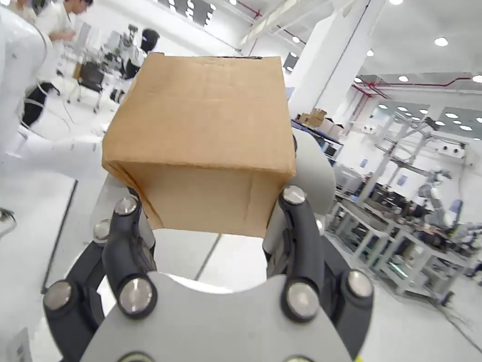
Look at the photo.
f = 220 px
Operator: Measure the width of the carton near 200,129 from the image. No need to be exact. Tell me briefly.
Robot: Maybe 0.08 m.
